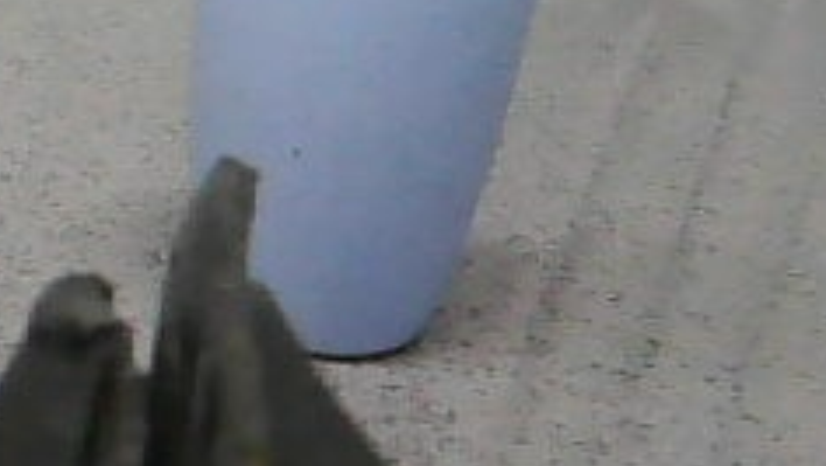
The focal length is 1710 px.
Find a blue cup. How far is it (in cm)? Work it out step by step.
Pixel: (369, 92)
Opposite edges: (194, 76), (506, 120)
Apparent size = √((506 - 194)² + (120 - 76)²) = 315 px
Physical size ≈ 6.8 cm
Depth = focal length · physical size / apparent size = 1710 · 6.8 / 315 = 36.9 cm
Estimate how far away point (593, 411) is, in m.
0.375
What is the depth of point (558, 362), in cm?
39.6
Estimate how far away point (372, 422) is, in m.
0.358
